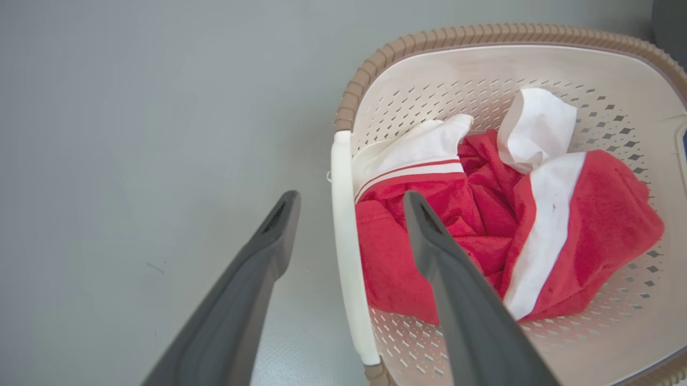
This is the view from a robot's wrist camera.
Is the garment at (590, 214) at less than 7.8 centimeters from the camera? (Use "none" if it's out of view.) no
